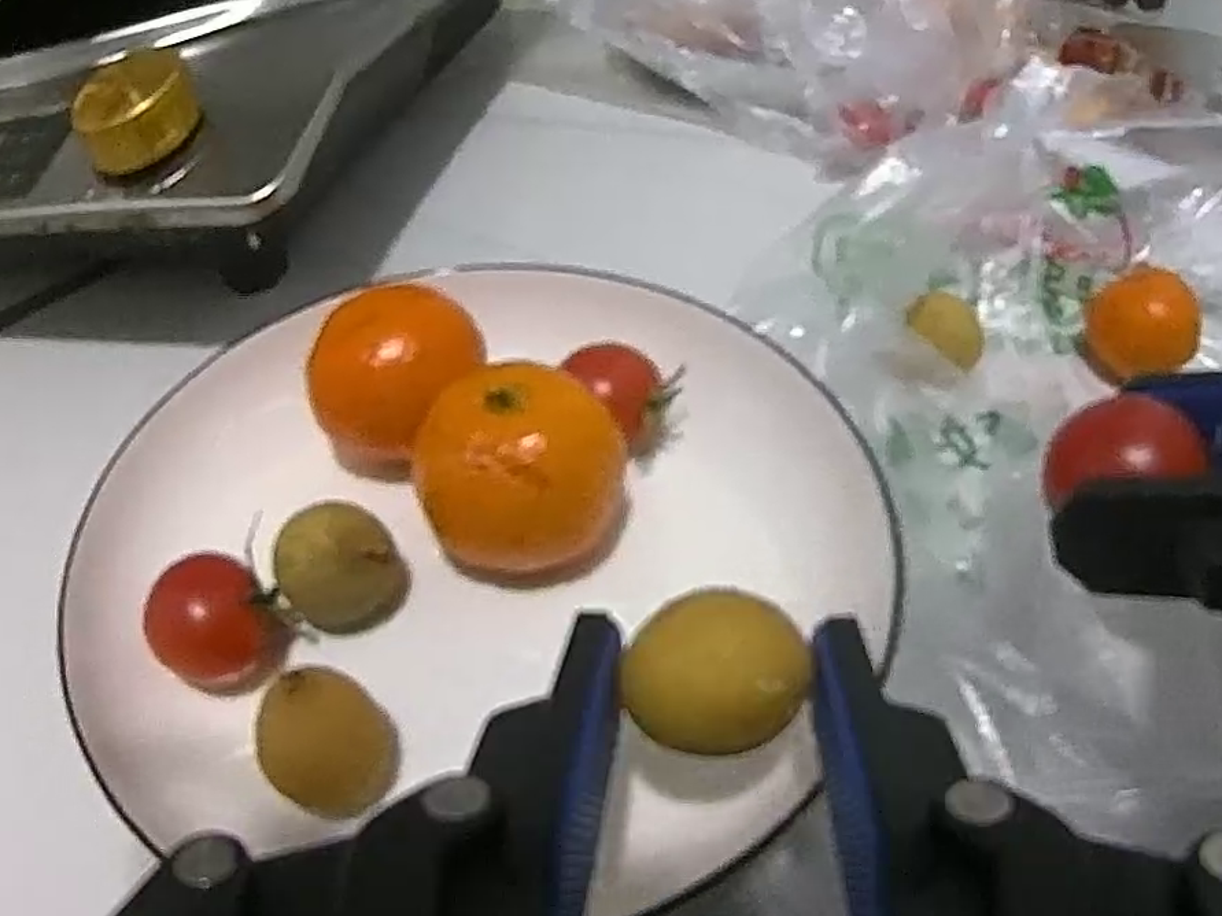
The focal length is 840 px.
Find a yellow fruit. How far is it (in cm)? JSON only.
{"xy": [715, 671], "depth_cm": 10.9}
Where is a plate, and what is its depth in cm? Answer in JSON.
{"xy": [165, 756], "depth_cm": 12.6}
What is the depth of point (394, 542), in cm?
16.6
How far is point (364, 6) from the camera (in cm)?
27.5
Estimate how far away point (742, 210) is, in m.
0.330
